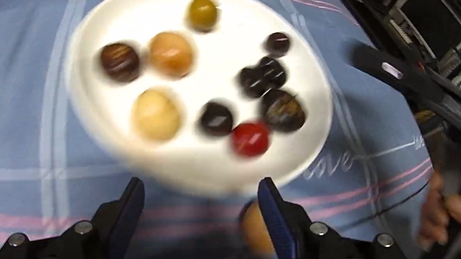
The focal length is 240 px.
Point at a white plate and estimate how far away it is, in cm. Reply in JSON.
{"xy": [91, 36], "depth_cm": 19.6}
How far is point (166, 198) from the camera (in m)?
0.17
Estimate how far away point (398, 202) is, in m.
0.21
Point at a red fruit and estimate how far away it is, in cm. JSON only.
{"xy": [250, 138], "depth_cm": 17.7}
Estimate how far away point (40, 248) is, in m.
0.07
